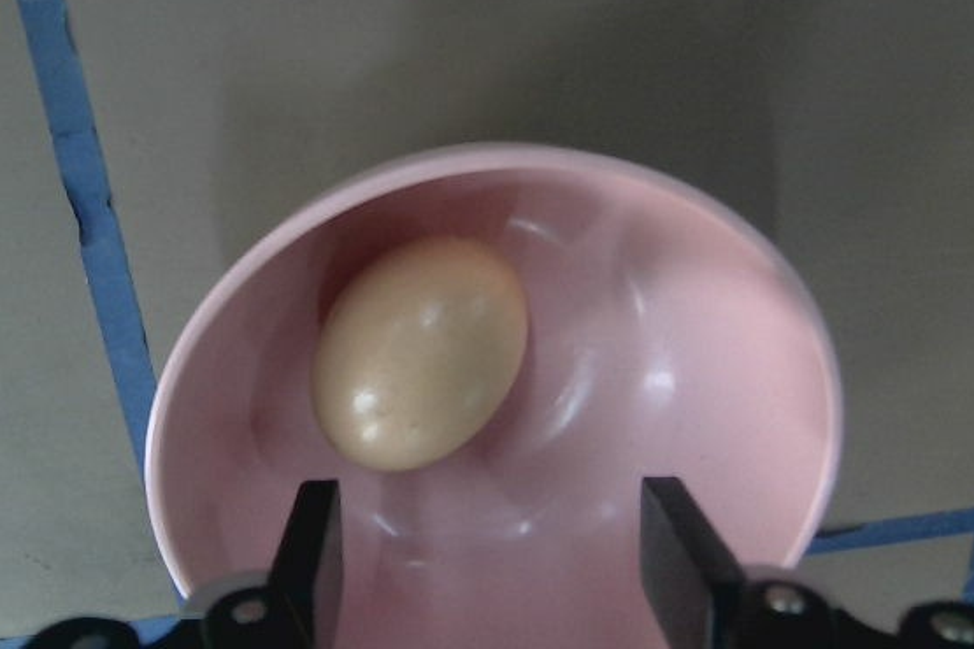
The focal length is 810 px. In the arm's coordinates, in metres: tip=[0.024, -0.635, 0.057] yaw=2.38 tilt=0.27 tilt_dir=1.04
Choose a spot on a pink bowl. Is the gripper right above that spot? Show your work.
Pink bowl: at (683, 360)
Where the gripper would land: (472, 448)
Gap right in the picture ≈ 0.050 m
Gap up in the picture ≈ 0.016 m
Picture right, in the arm's axes = (cos(yaw), sin(yaw)) = (cos(2.38), sin(2.38)) = (-0.724, 0.690)
Picture up, in the arm's axes = (-sin(yaw), cos(yaw)) = (-0.690, -0.724)
Move = gap right × picture right + gap up × picture up = 0.050 × (-0.724, 0.690) + 0.016 × (-0.690, -0.724) = (-0.047, 0.023) m
Goal = tip + move = (0.024, -0.635) + (-0.047, 0.023) = (-0.023, -0.612) m
Distance to move = √((-0.047)² + 0.023²) = 0.052 m
Lined up (within 0.02 m)? 0.052 ≥ 0.02, so no
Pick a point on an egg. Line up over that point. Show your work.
Egg: at (425, 334)
Where the gripper would land: (472, 448)
Gap right in the picture ≈ -0.010 m
Gap up in the picture ≈ 0.029 m
Picture right, in the arm's axes = (cos(yaw), sin(yaw)) = (cos(2.38), sin(2.38)) = (-0.724, 0.690)
Picture up, in the arm's axes = (-sin(yaw), cos(yaw)) = (-0.690, -0.724)
Move = gap right × picture right + gap up × picture up = -0.010 × (-0.724, 0.690) + 0.029 × (-0.690, -0.724) = (-0.013, -0.028) m
Goal = tip + move = (0.024, -0.635) + (-0.013, -0.028) = (0.011, -0.663) m
Distance to move = √((-0.013)² + (-0.028)²) = 0.031 m
Lined up before moving (within 0.02 m)? 0.031 ≥ 0.02, so no
